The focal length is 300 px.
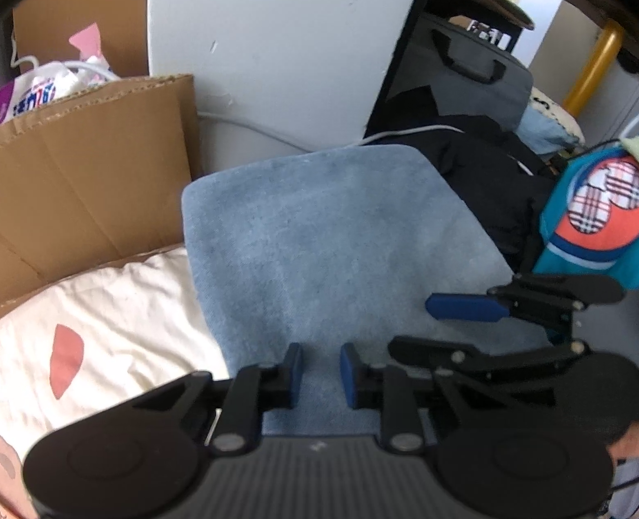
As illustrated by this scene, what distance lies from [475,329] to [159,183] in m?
0.269

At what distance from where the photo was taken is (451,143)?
39.3 cm

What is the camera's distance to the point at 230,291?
0.454ft

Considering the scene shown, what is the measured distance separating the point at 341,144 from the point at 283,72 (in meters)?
0.113

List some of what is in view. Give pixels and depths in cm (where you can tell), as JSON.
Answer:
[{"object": "cardboard box", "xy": [88, 178], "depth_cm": 18.4}, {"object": "teal garment", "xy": [599, 215]}, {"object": "white panel", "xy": [280, 68], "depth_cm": 21.6}, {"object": "folded light-blue denim garment", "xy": [341, 239], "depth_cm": 17.7}, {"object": "black garment", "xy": [484, 178], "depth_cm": 35.6}]

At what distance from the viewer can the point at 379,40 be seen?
8.71 inches

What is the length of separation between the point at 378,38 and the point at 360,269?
0.714ft

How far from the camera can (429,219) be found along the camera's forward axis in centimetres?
22.0

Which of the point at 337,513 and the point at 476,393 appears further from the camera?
the point at 476,393

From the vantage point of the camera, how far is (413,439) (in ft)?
0.199

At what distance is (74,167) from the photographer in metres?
0.168

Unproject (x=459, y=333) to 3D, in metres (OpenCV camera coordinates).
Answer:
(0.091, 0.047, 0.177)

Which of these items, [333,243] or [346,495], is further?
[333,243]

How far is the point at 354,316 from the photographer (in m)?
0.157

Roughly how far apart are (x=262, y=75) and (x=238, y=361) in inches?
8.56

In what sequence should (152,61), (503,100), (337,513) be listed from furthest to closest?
1. (503,100)
2. (152,61)
3. (337,513)

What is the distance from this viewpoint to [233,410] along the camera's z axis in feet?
0.241

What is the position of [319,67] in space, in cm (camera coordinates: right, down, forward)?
(0.0, -17.0, 22.8)
